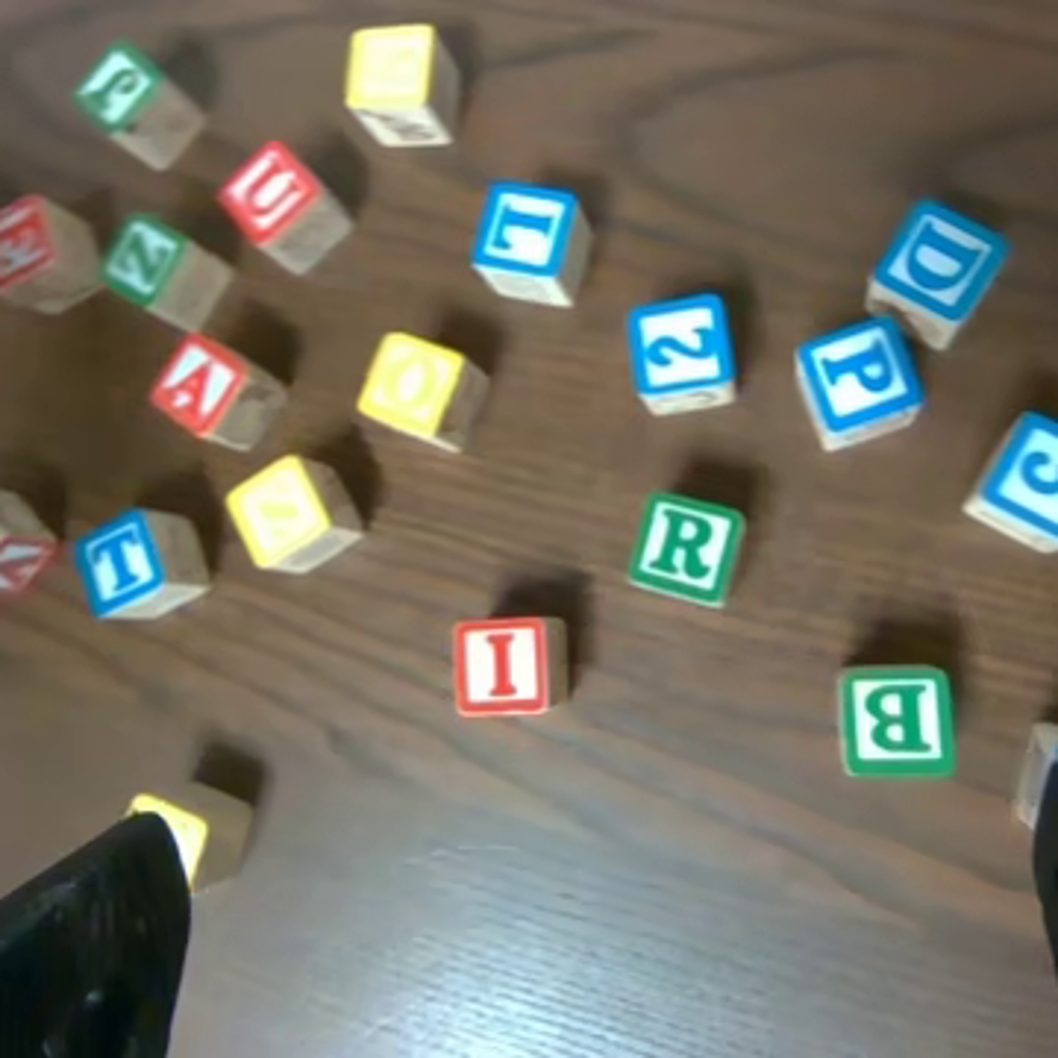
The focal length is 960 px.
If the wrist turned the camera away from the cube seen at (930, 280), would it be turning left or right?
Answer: Left
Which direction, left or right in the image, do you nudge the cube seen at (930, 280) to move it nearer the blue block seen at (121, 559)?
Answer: Left
